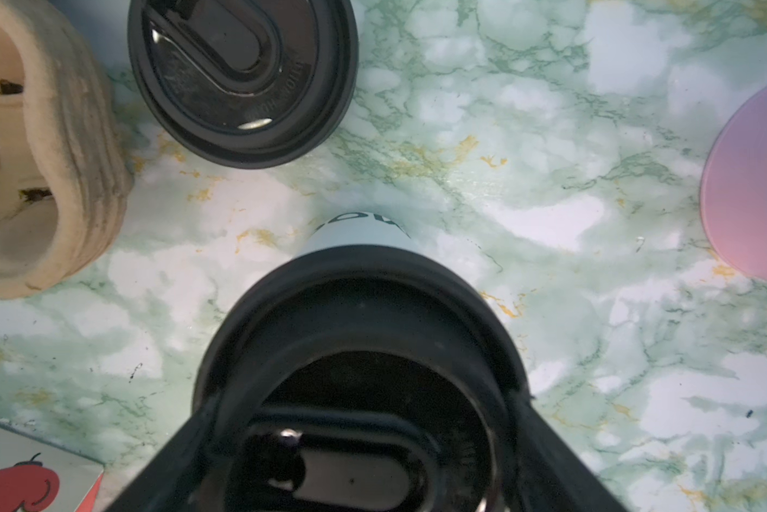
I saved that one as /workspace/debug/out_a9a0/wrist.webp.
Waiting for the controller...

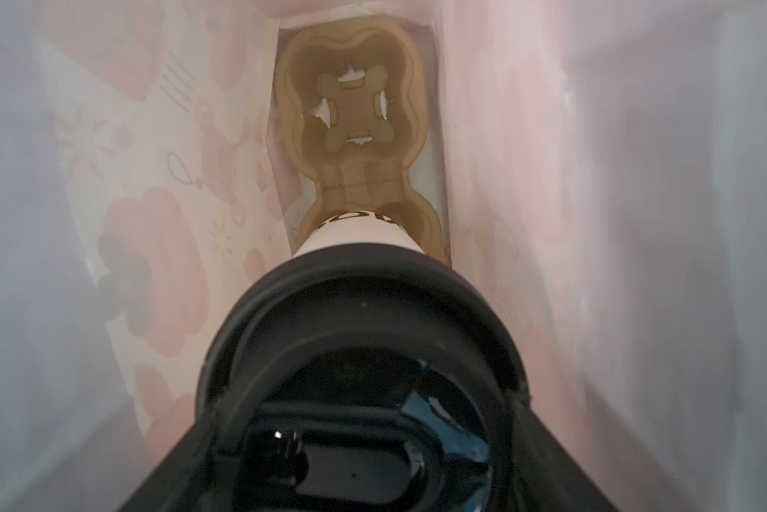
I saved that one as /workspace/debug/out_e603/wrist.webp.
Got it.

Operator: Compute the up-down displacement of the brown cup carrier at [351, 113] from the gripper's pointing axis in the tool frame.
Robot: up by 1.5cm
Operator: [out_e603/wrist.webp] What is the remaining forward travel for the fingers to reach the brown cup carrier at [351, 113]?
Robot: 23.5cm
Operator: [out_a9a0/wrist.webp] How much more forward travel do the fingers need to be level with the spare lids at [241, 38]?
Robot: 7.7cm
